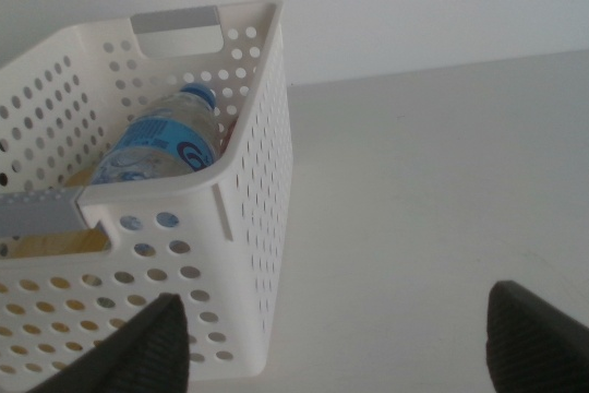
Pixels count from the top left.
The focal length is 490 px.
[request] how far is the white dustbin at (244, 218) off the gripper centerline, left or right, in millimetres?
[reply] 42 mm to the left, approximately.
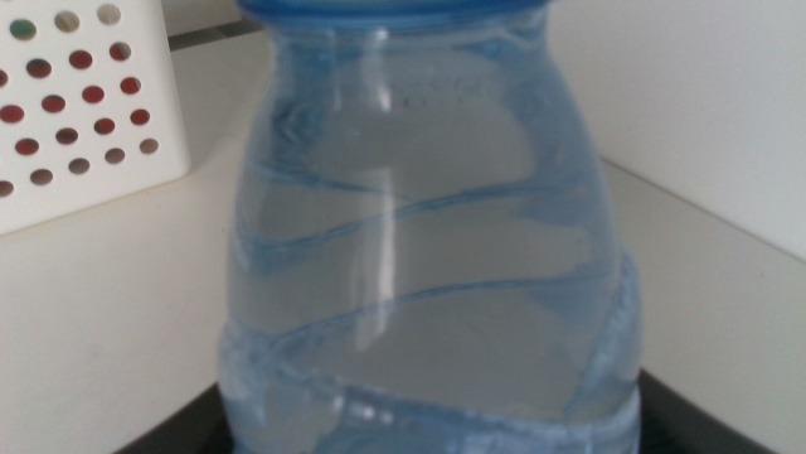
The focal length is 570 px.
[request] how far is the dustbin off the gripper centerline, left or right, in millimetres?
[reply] 160 mm to the left, approximately.
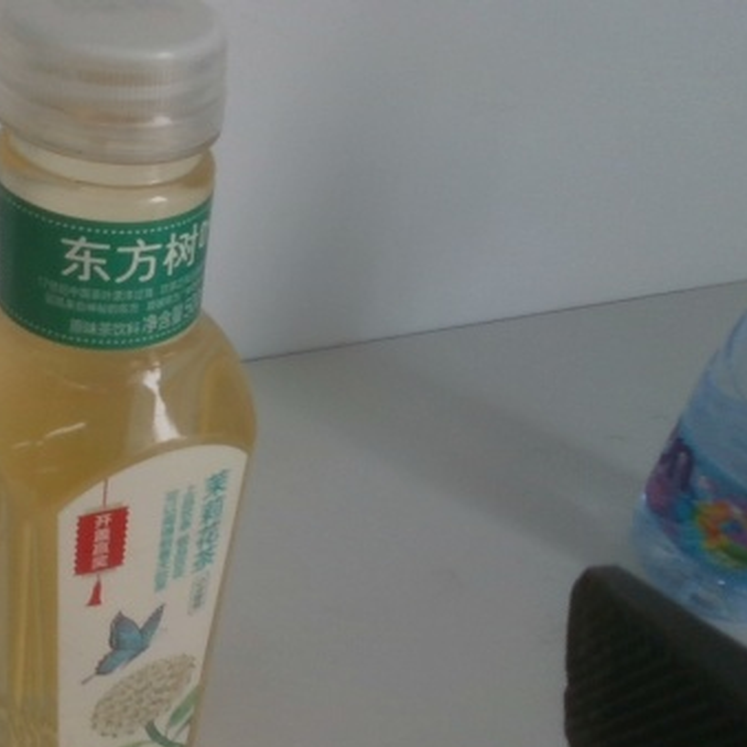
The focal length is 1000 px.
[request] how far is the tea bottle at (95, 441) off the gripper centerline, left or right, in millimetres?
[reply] 33 mm to the left, approximately.
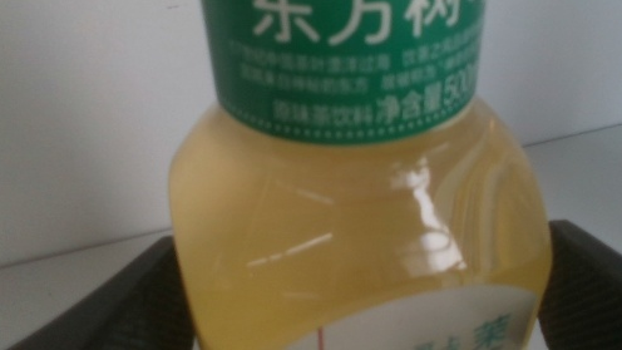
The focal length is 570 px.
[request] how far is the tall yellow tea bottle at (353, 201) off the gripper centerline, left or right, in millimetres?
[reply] 4 mm to the left, approximately.
